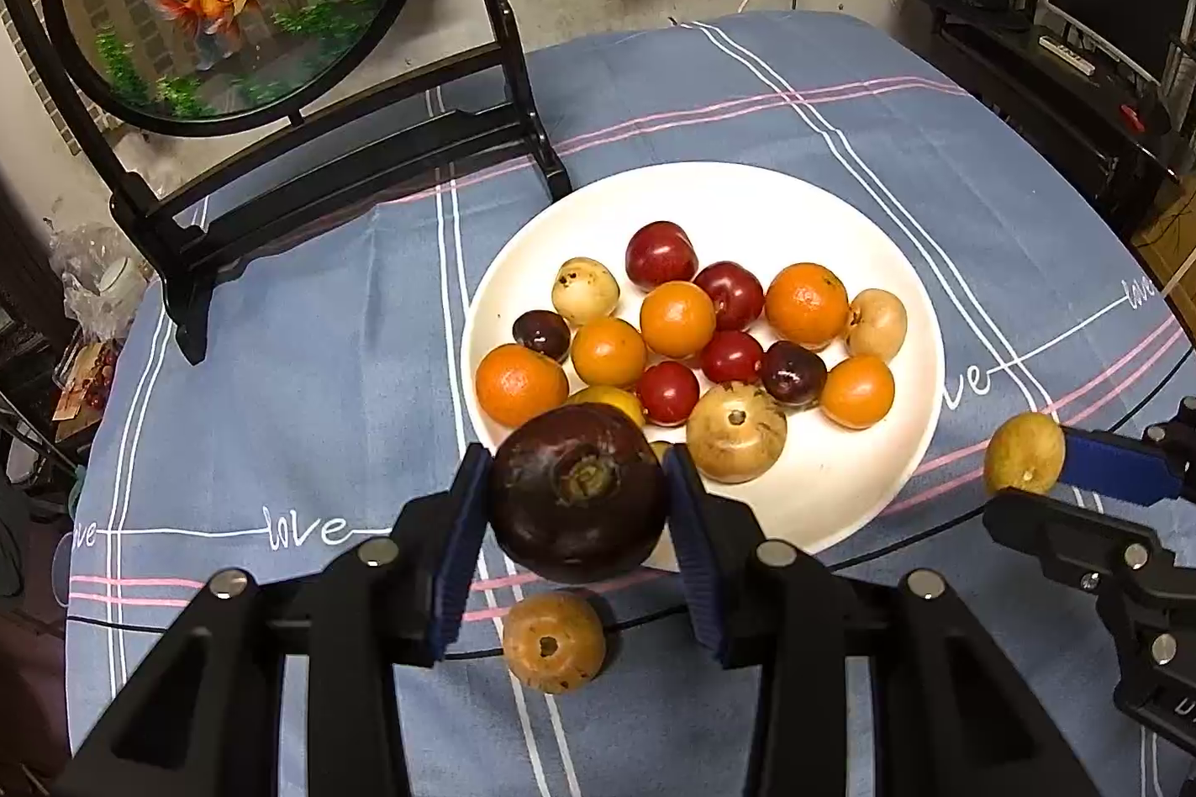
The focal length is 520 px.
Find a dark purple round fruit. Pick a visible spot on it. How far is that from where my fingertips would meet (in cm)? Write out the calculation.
Where the fingertips would meet: pixel (573, 457), depth ~ 13.1 cm
Dark purple round fruit: pixel (575, 506), depth ~ 10.2 cm
Ahead = object depth - fingertip depth = 10.2 - 13.1 = -2.9 cm
Right of the fingertips ~ 0.0 cm
Down from the fingertips ~ 0.3 cm
Distance = sqrt(ahead**2 + right**2 + down**2) = sqrt((-2.9)**2 + 0.0**2 + 0.3**2) = 2.9 cm
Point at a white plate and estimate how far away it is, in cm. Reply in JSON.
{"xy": [871, 243], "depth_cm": 27.2}
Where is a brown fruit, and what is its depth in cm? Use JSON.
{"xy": [555, 641], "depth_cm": 18.2}
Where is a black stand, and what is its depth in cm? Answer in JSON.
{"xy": [374, 167], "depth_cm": 38.2}
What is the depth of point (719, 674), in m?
0.179
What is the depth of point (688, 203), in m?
0.328
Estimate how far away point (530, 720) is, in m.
0.179
